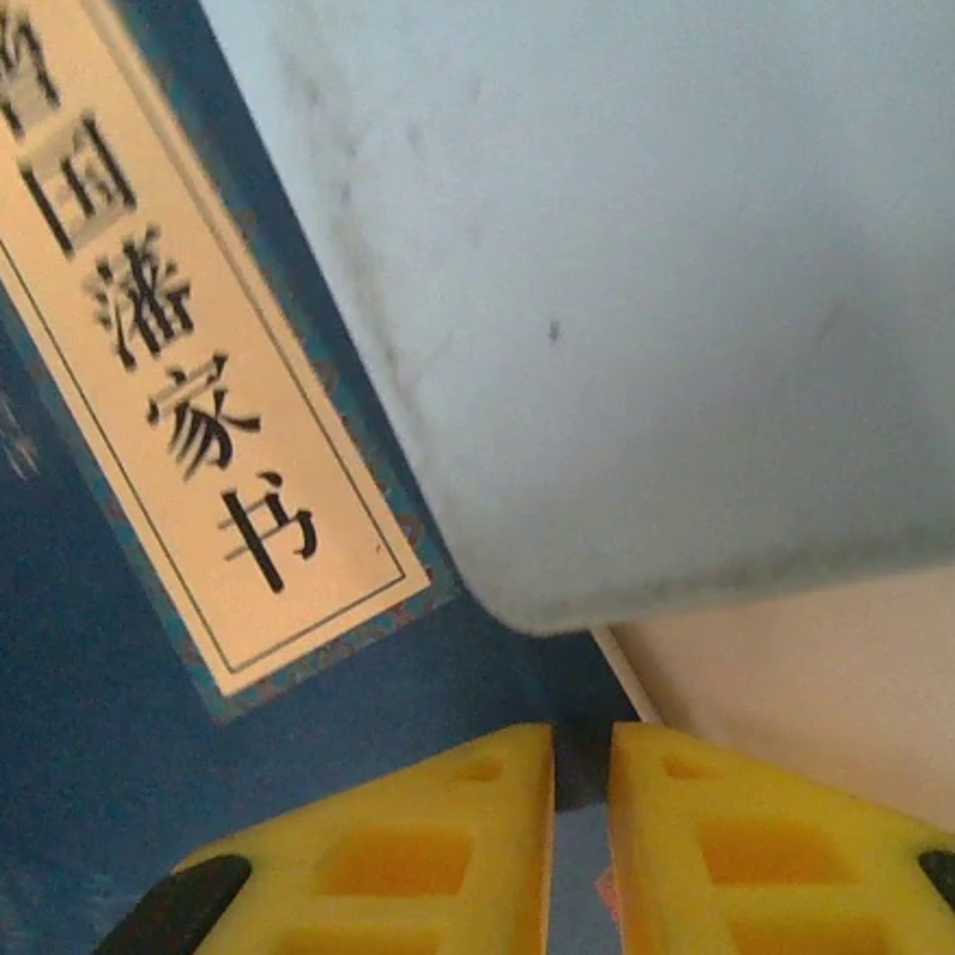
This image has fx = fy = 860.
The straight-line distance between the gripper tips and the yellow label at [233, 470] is five centimetres.
